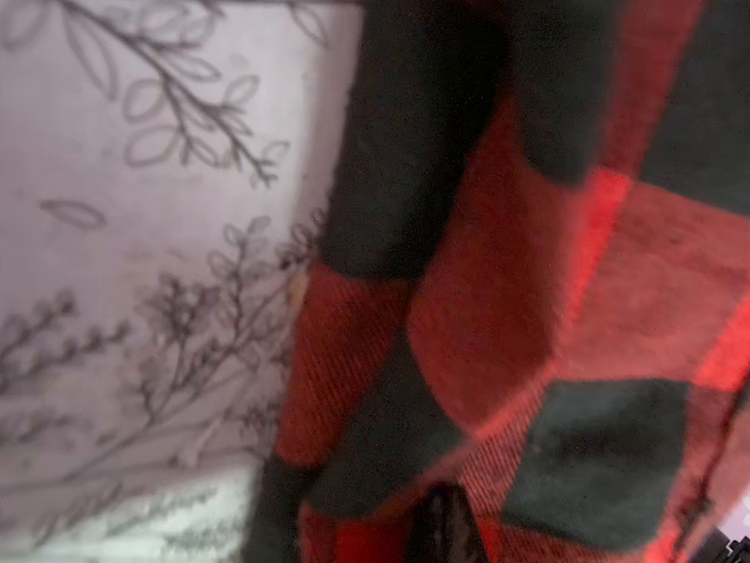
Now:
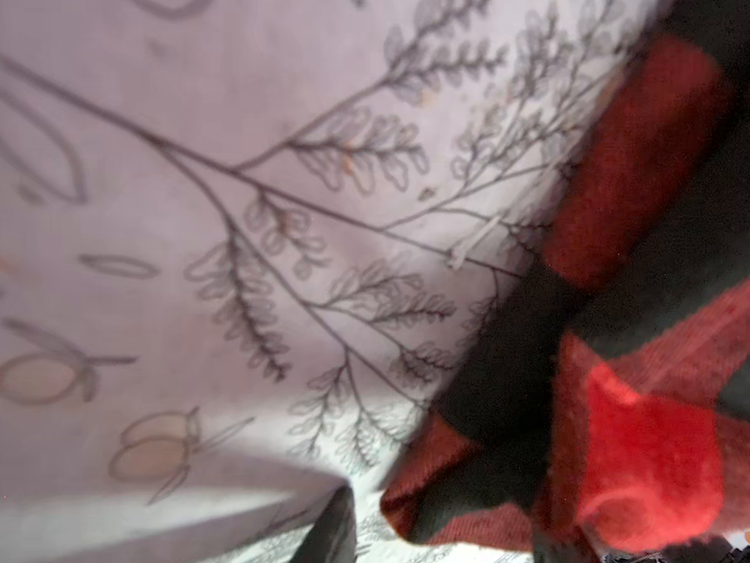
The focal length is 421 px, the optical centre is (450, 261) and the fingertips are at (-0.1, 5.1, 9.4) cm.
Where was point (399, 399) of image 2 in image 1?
out of view
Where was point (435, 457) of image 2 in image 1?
out of view
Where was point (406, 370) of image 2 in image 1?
[185, 546]
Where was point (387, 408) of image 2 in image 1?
out of view
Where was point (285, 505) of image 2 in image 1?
out of view
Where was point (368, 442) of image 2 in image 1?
out of view
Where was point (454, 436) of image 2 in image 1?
out of view
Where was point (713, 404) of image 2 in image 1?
[500, 516]
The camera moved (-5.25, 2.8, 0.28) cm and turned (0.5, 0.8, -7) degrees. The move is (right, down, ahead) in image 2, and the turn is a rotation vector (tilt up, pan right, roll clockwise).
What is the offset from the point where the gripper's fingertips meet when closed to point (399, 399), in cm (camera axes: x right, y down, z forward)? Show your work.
In image 1: out of view, so can't triangulate
Depth: about 8.5 cm
Right of the camera: about -1.0 cm
Down from the camera: about 2.6 cm
Offset = (right, down, depth) - fingertips = (-1.0, 2.6, 8.5) - (-0.1, 5.1, 9.4) = (-0.9, -2.5, -0.9) cm
Between the fingers? no
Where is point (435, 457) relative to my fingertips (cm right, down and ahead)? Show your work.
In image 1: out of view, so can't triangulate
Depth: about 9.2 cm
Right of the camera: about -0.3 cm
Down from the camera: about 4.0 cm
Offset = (right, down, depth) - fingertips = (-0.3, 4.0, 9.2) - (-0.1, 5.1, 9.4) = (-0.2, -1.1, -0.2) cm
Between the fingers? maybe
